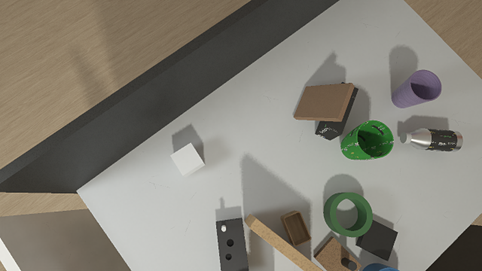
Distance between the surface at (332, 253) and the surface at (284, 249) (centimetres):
19.9
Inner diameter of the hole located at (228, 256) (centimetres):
1.5
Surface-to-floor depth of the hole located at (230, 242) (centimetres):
2.5
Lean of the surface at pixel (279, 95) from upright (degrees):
90
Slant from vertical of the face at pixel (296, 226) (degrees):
89
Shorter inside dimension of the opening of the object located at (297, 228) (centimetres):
4.0
